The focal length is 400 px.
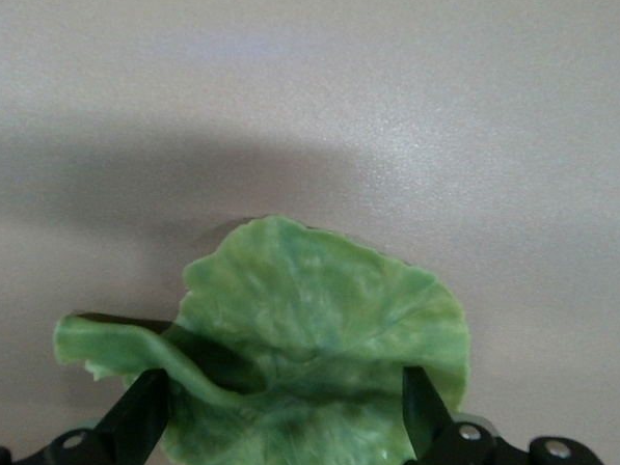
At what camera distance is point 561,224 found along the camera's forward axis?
0.141 meters

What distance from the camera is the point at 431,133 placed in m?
0.134

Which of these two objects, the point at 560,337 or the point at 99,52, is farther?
the point at 560,337

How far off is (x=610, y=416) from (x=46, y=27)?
24.2 cm

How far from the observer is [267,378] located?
5.55 inches

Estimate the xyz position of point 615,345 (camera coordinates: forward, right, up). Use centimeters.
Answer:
(14.9, 11.4, -4.2)

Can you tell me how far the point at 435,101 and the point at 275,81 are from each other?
53mm

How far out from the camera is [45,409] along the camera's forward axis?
0.146m

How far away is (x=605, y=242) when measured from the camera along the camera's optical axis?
142mm

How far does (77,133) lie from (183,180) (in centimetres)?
3.7

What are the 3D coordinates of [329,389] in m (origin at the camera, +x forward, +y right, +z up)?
(0.142, 0.007, -0.055)

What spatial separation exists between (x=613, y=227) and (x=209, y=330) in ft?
0.482

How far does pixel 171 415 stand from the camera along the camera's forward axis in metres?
0.144

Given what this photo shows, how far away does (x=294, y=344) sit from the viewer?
13.8 centimetres

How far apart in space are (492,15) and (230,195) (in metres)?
0.105

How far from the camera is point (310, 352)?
0.139 meters

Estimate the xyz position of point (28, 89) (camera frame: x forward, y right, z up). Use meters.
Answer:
(0.128, -0.091, 0.046)

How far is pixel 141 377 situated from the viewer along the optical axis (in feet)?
0.466

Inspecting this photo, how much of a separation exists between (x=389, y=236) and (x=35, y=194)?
4.75 inches
